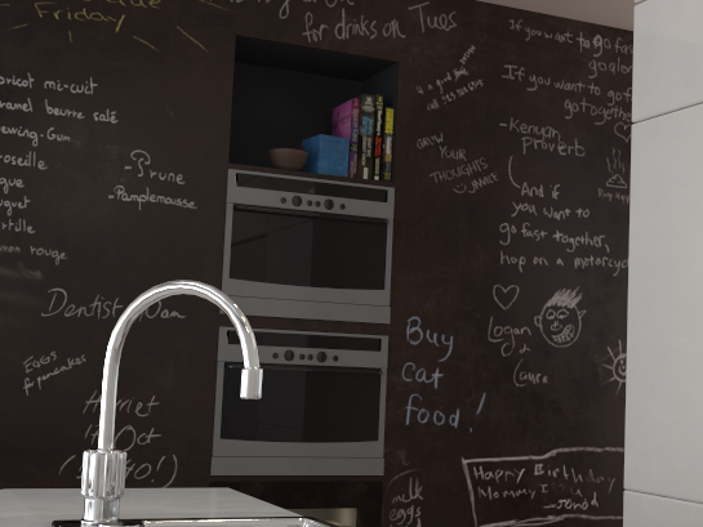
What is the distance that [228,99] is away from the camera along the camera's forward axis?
12.1 feet

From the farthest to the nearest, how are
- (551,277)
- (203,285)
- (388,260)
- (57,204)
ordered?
(551,277) → (388,260) → (57,204) → (203,285)

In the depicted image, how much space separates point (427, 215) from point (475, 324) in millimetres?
414

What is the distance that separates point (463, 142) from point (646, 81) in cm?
123

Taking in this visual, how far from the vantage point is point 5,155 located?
341 cm

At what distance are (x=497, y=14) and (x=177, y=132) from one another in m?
1.27

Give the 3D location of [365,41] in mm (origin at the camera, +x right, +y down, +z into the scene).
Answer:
(49, -753, 3884)

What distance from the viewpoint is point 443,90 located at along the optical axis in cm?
398

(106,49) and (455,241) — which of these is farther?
(455,241)

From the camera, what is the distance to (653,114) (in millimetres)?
2785

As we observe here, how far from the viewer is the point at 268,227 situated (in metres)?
3.70

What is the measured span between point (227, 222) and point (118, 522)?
6.65ft

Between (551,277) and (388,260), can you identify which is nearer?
(388,260)

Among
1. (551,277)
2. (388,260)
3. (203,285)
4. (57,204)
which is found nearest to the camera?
(203,285)

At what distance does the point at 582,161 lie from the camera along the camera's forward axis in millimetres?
4187

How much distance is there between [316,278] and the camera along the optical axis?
12.3 feet

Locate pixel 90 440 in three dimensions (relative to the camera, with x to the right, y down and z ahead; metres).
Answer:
(-0.77, 0.53, 3.45)

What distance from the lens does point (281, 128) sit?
4.09m

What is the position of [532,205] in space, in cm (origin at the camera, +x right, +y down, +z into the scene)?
(65, -21, 409)

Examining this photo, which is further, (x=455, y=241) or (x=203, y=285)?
(x=455, y=241)

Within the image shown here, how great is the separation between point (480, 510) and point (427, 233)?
3.19 ft

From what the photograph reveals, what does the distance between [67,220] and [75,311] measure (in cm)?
27

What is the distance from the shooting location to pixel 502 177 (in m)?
4.05
